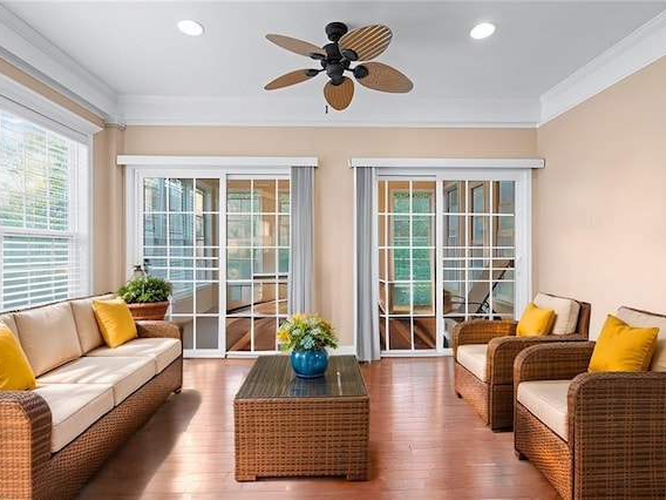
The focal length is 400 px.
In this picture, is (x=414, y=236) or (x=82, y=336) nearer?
(x=82, y=336)

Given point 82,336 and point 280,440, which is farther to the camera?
point 82,336

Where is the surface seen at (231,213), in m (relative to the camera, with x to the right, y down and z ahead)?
(-1.21, -0.44, 4.80)

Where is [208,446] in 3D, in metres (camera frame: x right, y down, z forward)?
(-0.83, 1.31, 2.67)

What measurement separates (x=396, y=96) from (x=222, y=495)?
160 inches

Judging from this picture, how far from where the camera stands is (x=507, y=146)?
4765 mm

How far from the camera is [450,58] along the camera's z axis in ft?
11.8

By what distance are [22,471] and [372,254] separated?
11.7ft

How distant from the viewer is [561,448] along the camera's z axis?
2.08m

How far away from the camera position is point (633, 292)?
3.29 m

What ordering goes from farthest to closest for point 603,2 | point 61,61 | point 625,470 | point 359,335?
point 359,335, point 61,61, point 603,2, point 625,470

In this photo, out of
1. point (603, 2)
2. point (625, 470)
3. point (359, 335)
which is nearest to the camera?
point (625, 470)

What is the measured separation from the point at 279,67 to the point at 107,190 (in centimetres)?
242

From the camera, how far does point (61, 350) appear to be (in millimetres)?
2846

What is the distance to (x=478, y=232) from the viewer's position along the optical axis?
192 inches

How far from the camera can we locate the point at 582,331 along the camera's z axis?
3.06 m

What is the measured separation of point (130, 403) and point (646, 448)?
2.96 meters

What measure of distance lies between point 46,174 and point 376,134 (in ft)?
11.0

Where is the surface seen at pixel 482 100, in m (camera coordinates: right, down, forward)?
(1.73, -1.73, 4.64)

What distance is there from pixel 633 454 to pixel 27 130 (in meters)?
4.71

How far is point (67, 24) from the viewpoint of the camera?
3036 mm

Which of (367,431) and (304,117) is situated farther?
(304,117)

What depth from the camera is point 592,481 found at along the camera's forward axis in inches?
78.5
